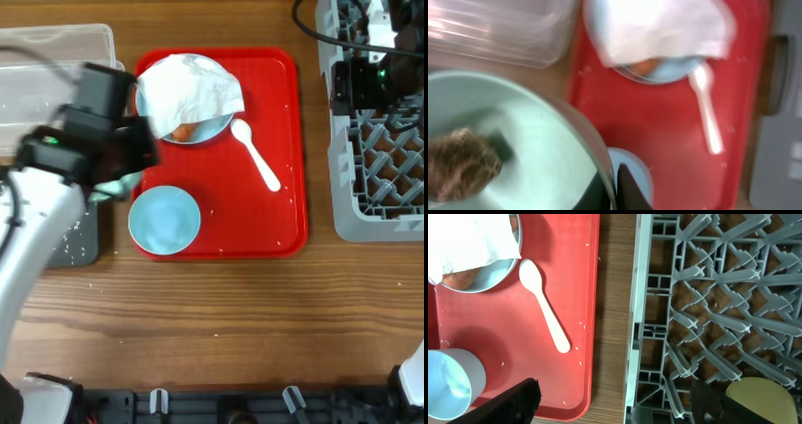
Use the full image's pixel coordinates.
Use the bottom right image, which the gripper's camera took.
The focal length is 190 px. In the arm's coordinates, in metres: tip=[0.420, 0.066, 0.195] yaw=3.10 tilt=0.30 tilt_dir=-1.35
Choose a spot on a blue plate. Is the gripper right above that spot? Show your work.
Blue plate: pixel (483, 278)
Going straight down, the gripper lands at: (623, 322)
Offset right in the picture ≈ -0.223 m
Offset up in the picture ≈ 0.067 m
Picture right, in the arm's axes = (cos(yaw), sin(yaw)) = (cos(3.10), sin(3.10)) = (-0.999, 0.042)
Picture up, in the arm's axes = (-sin(yaw), cos(yaw)) = (-0.042, -0.999)
Move = offset right × picture right + offset up × picture up = -0.223 × (-0.999, 0.042) + 0.067 × (-0.042, -0.999) = (0.220, -0.076) m
Goal = tip + move = (0.420, 0.066) + (0.220, -0.076) = (0.640, -0.010) m
Length of the move = √(0.220² + (-0.076)²) = 0.233 m
Lined up (within 0.02 m)? 0.233 ≥ 0.02, so no
